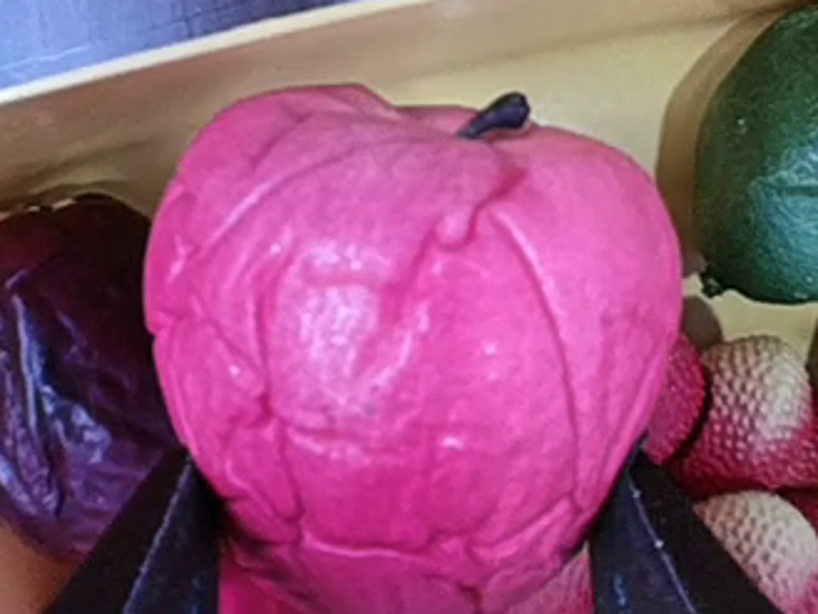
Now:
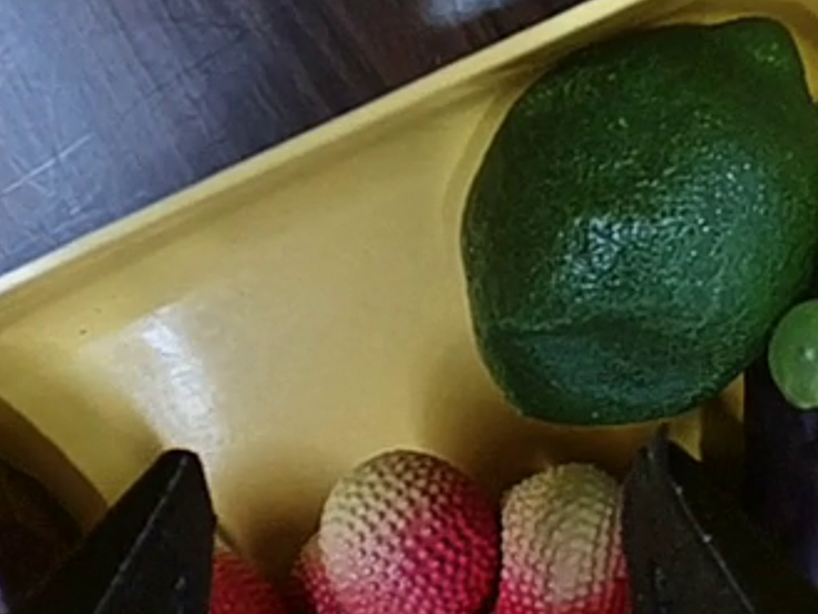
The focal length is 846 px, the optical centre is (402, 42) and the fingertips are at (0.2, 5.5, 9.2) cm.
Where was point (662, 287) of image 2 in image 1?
out of view
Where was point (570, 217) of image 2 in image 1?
out of view
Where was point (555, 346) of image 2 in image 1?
[804, 207]
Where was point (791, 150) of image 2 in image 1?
out of view
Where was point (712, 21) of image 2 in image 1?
out of view
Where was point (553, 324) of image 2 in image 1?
out of view
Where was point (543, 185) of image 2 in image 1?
out of view
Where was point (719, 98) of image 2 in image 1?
out of view
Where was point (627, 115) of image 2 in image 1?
out of view
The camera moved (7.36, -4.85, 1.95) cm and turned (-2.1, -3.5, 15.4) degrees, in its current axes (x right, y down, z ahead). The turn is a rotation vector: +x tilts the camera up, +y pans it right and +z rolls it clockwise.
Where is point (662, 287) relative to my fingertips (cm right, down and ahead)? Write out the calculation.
In image 1: out of view, so can't triangulate
Depth by eye ≈ 12.4 cm
Right of the camera ≈ 4.1 cm
Down from the camera ≈ 3.8 cm
Offset = (right, down, depth) − fingertips = (4.1, 3.8, 12.4) − (0.2, 5.5, 9.2) = (3.9, -1.7, 3.2) cm
Between the fingers? no
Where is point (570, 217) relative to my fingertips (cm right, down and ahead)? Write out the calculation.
In image 1: out of view, so can't triangulate
Depth by eye ≈ 13.2 cm
Right of the camera = (x − centre x) × depth / focal length = (570 − 402) × 13.2 / 846 = 2.6 cm
Down from the camera = (y − centre y) × depth / focal length = (217 − 42) × 13.2 / 846 = 2.7 cm
Offset = (right, down, depth) − fingertips = (2.6, 2.7, 13.2) − (0.2, 5.5, 9.2) = (2.4, -2.8, 4.0) cm
Between the fingers? no
